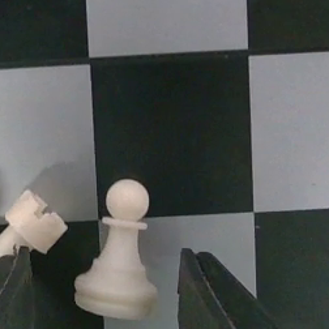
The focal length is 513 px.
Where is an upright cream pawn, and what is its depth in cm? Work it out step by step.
Location: (116, 252)
Edges: (115, 183), (115, 317)
Span in the image = 317 − 183 = 134 px
Actual span ≈ 2.5 cm
Distance = focal length × actual span / span in the image = 513 × 2.5 / 134 = 9.6 cm
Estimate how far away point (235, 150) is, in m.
0.10
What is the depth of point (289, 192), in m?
0.10
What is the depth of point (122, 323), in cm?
10.5
